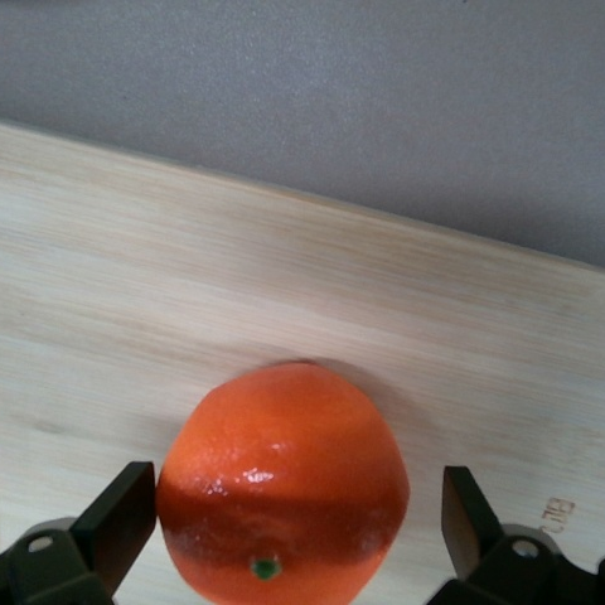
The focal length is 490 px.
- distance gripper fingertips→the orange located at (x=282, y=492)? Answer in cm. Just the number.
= 4.3
